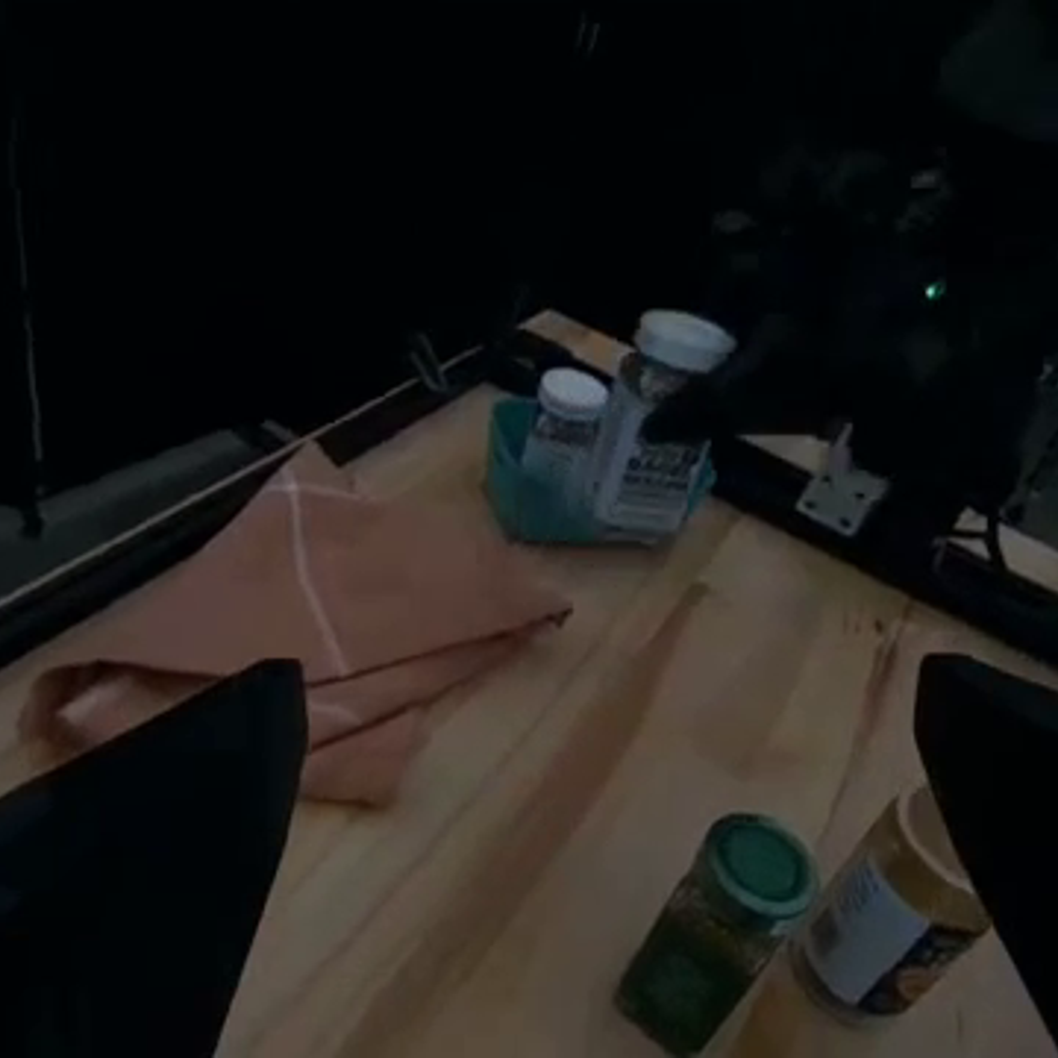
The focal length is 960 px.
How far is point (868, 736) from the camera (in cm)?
59.2
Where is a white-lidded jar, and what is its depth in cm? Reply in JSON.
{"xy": [571, 398], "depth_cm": 61.5}
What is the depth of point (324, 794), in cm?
45.5
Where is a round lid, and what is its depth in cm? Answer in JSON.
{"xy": [683, 339], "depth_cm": 42.5}
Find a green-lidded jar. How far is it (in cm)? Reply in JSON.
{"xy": [742, 897], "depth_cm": 34.3}
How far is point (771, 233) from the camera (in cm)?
42.0
